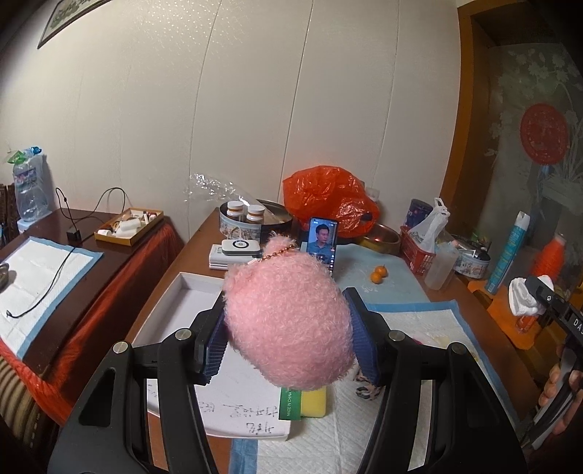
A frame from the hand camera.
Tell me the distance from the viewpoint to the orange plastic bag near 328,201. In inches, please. 27.2
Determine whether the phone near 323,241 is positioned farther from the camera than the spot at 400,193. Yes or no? no
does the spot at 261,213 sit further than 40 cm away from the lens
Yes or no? yes
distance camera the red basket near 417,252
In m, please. 0.652
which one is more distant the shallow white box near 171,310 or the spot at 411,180 spot at 411,180
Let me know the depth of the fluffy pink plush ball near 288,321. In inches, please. 3.3
